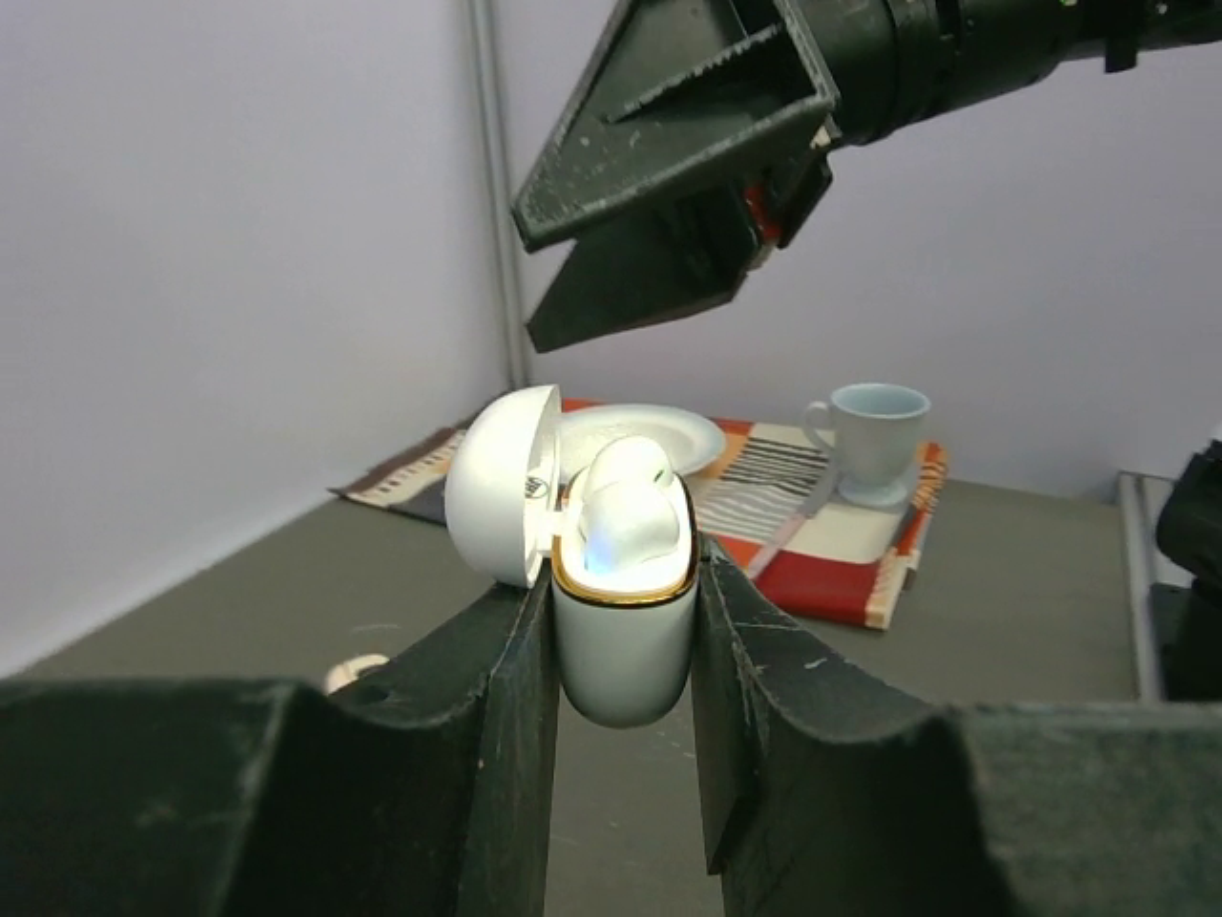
Q: Quick one: the seated earbud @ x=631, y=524 wider than 30 millimetres? Write 1 for yes and 0 for no.
A: 0
Q: To move the lid @ x=503, y=476 onto the spot where the charging case @ x=625, y=621 is, which way and how far in camera left/right, up/down and forward/back? Use millimeters.
A: Right by 18 millimetres / down by 21 millimetres / back by 1 millimetre.
